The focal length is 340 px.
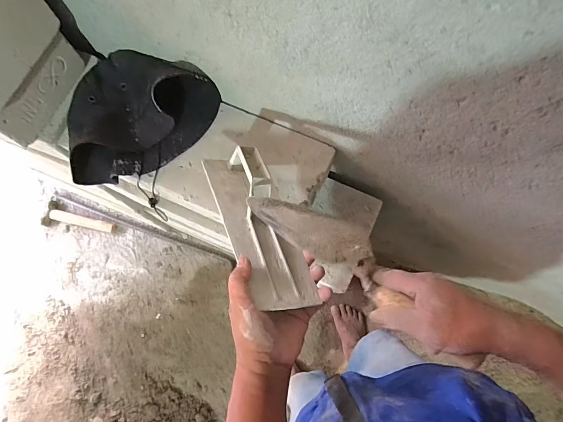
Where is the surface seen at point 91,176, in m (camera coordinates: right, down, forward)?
(-0.322, -0.058, 0.585)

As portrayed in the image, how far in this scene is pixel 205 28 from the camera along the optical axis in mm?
477

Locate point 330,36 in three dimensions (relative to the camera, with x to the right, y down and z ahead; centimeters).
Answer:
(5.5, -19.7, 38.8)

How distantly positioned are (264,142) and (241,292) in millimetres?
334

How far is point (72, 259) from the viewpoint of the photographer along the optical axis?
1298mm

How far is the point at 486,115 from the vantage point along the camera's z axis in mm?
398

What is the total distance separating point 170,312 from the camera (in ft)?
4.061

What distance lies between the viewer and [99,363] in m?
1.196

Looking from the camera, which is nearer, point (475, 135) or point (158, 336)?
point (475, 135)

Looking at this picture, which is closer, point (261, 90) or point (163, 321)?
point (261, 90)

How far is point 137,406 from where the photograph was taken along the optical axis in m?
1.148

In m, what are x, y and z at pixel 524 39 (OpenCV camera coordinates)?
(0.209, -0.147, 0.296)

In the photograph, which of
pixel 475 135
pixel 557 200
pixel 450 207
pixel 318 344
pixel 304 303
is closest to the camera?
pixel 304 303

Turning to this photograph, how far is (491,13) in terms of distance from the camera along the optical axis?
28.7cm

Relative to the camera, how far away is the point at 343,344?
1.161m

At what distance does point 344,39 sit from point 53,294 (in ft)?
4.435

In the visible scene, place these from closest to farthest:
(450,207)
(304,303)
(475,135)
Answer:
(304,303), (475,135), (450,207)

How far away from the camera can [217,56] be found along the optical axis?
1.723 ft

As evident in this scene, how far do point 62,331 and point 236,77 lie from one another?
1174 mm

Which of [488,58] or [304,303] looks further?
[304,303]

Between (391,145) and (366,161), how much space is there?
0.269ft

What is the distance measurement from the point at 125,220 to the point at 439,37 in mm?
1256

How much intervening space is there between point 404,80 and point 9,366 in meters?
1.539
